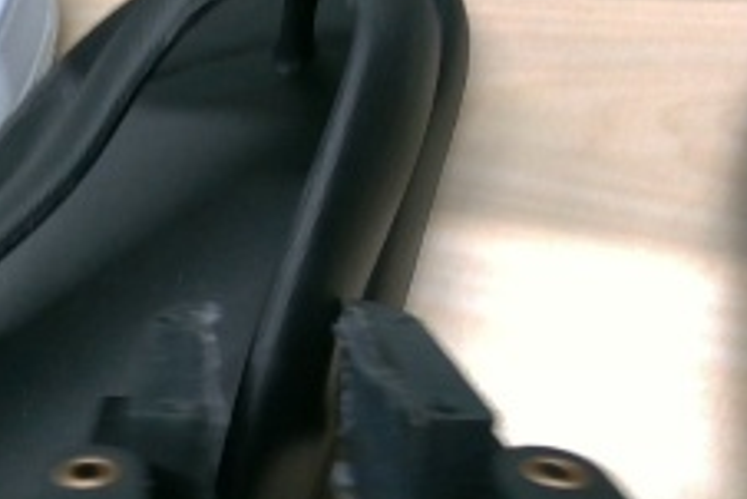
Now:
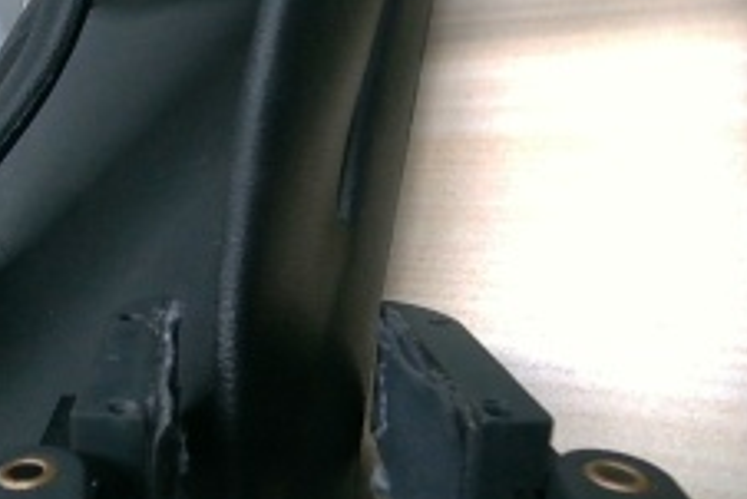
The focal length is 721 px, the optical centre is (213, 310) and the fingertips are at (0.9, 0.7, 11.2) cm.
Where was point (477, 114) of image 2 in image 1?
[465, 288]
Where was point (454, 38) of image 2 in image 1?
[454, 208]
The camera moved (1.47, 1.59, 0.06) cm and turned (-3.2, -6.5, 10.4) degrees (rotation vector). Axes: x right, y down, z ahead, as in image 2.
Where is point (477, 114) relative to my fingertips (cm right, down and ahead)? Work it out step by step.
Same point in image 1: (465, 288)
Lens distortion: small
Corrected for the turn = (465, 288) rotated by (3.2, 6.5, -10.4) degrees = (550, 190)
Shift in y = 190 - 114 = 76 px
Pixels from centre = 190 - 310 = -120 px
Depth = (focal length * move down - pixels from centre * move ahead) / shift = (721 * 1.59 - (-120) * 0.06) / 76 = (1146.39 - (-7.2)) / 76 = 1153.59 / 76 = 15.2 cm
Right of the camera = (x - centre x) * depth / focal length = (477 - 213) * 15.2 / 721 = 5.6 cm
Down from the camera = (y - centre y) * depth / focal length = (114 - 310) * 15.2 / 721 = -4.1 cm
Offset = (right, down, depth) - fingertips = (5.6, -4.1, 15.2) - (0.9, 0.7, 11.2) = (4.7, -4.8, 4.0) cm
Between the fingers? no
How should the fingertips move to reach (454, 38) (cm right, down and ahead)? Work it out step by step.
Same point in image 1: (454, 208)
Lens distortion: small
Corrected for the turn = (454, 208) rotated by (3.2, 6.5, -10.4) degrees = (524, 109)
Shift in y = 109 - 38 = 71 px
Pixels from centre = 109 - 310 = -201 px
Depth = (focal length * move down - pixels from centre * move ahead) / shift = (721 * 1.59 - (-201) * 0.06) / 71 = (1146.39 - (-12.06)) / 71 = 1158.45 / 71 = 16.3 cm
Right of the camera = (x - centre x) * depth / focal length = (454 - 213) * 16.3 / 721 = 5.4 cm
Down from the camera = (y - centre y) * depth / focal length = (38 - 310) * 16.3 / 721 = -6.1 cm
Offset = (right, down, depth) - fingertips = (5.4, -6.1, 16.3) - (0.9, 0.7, 11.2) = (4.5, -6.8, 5.1) cm
Between the fingers? no
